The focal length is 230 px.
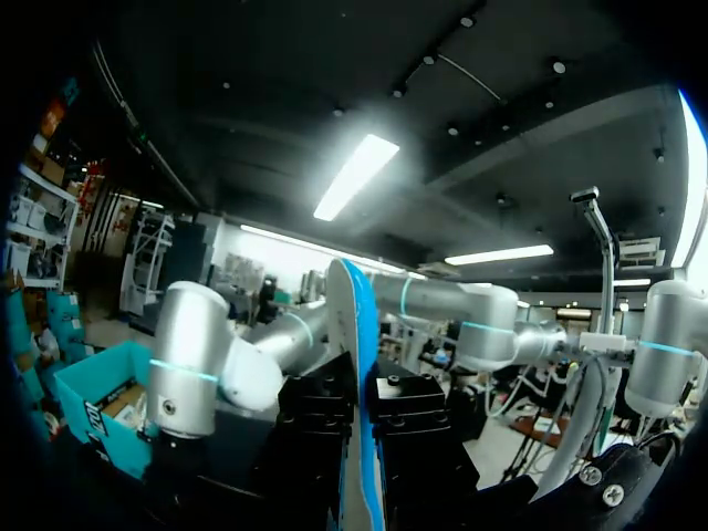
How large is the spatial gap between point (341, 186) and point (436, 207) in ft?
5.288

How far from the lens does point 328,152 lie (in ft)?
8.553

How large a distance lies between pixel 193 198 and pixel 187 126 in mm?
2305

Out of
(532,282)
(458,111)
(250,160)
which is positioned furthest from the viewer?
(532,282)

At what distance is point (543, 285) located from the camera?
4.274 meters

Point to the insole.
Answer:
[356, 420]

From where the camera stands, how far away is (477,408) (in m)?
1.706

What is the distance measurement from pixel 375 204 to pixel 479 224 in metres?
1.707

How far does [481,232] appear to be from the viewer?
357.7 centimetres

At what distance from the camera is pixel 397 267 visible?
5194mm

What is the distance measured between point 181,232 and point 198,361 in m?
1.739

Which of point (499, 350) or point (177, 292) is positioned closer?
point (177, 292)

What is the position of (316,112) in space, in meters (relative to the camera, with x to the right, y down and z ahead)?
(-0.456, -1.658, 1.992)

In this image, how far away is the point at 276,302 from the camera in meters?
4.262

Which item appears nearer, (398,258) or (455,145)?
(455,145)

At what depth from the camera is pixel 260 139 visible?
2.472m

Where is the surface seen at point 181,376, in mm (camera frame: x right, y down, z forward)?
(-189, 111, 174)

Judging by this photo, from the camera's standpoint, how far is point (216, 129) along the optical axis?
7.351ft
